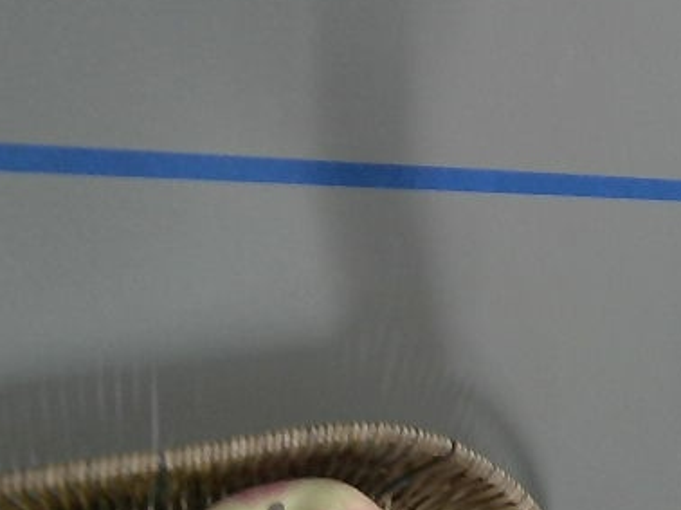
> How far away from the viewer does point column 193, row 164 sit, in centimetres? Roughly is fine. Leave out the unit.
32
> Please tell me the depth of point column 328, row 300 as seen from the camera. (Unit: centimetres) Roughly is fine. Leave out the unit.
34
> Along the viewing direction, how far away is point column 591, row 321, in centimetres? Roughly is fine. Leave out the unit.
38
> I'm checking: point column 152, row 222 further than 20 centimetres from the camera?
Yep.
